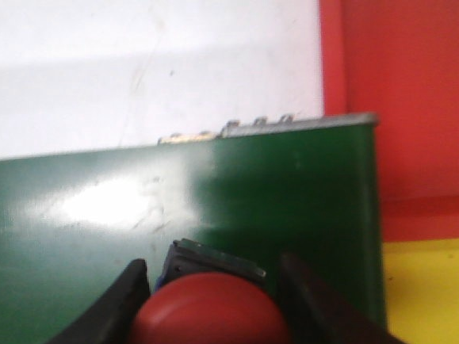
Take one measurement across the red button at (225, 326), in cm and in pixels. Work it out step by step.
Real size ~ 3.2 cm
Opposite edges: (132, 326), (286, 326)
Apparent size = 286 - 132 = 154 px
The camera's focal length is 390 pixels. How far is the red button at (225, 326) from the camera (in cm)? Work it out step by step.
Depth = focal length * real size / apparent size = 390 * 3.2 / 154 = 8.1 cm
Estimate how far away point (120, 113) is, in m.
0.273
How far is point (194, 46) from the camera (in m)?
0.274
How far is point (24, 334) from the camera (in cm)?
19.9
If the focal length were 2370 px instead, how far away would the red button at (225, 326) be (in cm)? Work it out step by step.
Depth = focal length * real size / apparent size = 2370 * 3.2 / 154 = 49.2 cm
